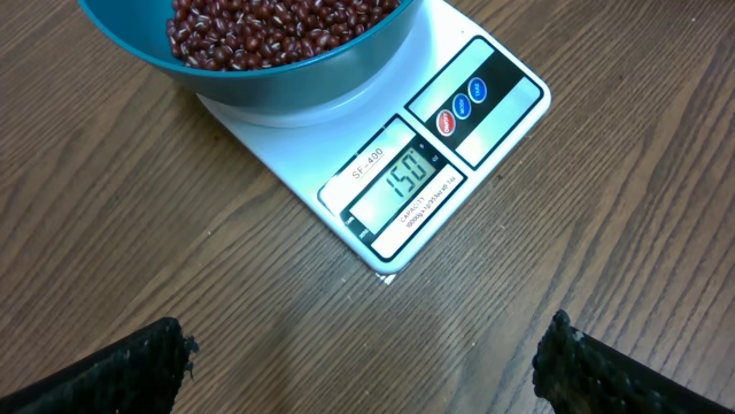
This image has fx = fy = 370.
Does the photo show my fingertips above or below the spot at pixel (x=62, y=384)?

above

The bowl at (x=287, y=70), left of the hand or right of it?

left

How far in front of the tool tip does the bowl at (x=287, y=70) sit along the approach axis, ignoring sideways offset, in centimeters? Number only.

7.4

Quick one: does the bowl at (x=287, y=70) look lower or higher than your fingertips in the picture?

higher

